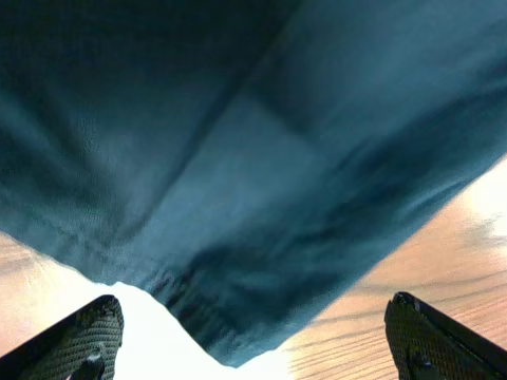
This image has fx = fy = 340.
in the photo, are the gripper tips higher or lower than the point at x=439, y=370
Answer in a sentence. In the photo, the gripper tips appear higher than the point at x=439, y=370.
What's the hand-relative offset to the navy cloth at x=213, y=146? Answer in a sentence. The fingertips need to go 14 mm left, 31 mm up and 49 mm forward.
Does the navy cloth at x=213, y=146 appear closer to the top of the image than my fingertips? Yes.
